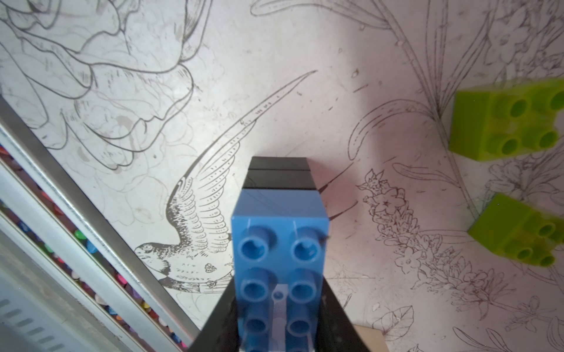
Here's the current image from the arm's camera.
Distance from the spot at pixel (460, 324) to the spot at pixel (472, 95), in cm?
18.2cm

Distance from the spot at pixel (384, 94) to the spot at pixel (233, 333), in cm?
12.2cm

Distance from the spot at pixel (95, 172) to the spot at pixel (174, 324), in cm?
12.9cm

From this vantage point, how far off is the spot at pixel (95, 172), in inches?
4.7in

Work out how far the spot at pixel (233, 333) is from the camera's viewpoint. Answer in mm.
71mm

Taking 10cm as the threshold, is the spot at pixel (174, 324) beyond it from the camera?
yes

